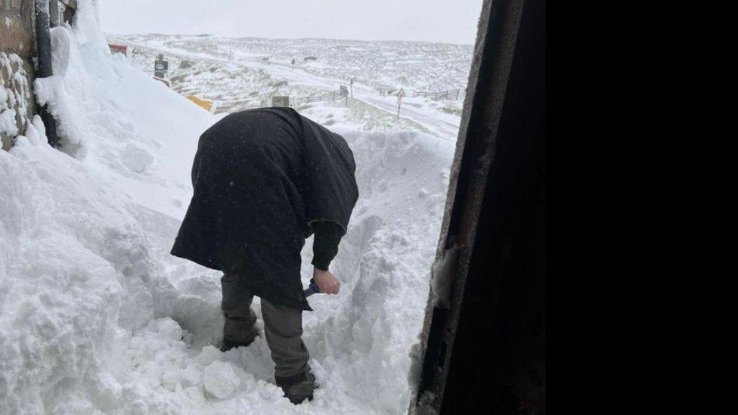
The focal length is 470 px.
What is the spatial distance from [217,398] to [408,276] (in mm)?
1179

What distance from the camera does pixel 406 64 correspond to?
4238 centimetres

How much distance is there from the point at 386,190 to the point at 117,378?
249 centimetres

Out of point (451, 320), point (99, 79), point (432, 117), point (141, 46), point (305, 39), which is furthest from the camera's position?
point (305, 39)

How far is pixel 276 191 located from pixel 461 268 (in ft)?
4.21

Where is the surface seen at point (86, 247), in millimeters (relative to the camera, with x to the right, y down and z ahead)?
(-1316, 187, 2205)

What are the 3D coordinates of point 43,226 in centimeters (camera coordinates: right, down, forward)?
(-141, 8, 205)

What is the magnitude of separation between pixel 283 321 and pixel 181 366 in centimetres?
53

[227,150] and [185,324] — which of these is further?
[185,324]

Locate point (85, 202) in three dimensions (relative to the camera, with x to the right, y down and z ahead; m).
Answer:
(-1.45, -0.02, 2.42)

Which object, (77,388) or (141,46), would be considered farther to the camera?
(141,46)

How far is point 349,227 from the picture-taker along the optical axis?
149 inches

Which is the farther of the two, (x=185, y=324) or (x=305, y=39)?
(x=305, y=39)

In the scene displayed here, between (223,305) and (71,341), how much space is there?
2.71 feet

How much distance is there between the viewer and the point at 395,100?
22.4 m

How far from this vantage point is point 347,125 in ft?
49.0

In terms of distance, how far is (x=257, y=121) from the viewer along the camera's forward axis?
2.01 m

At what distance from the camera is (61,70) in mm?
3504

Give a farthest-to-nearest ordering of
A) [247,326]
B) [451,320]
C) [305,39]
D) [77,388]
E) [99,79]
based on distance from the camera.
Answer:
[305,39], [99,79], [247,326], [77,388], [451,320]

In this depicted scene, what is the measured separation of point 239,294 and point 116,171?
9.10 feet

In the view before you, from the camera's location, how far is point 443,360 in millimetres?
818

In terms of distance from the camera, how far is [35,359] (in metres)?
1.55

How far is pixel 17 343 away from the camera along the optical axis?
1.51 metres
